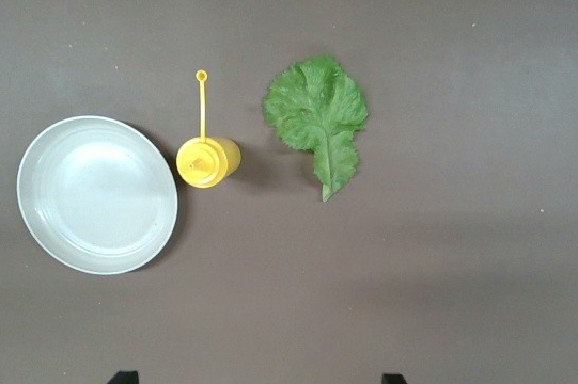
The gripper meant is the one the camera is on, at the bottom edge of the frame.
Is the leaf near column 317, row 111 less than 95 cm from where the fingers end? Yes
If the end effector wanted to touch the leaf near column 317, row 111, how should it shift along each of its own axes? 4.6 cm to the right; 16.6 cm up; 35.4 cm forward
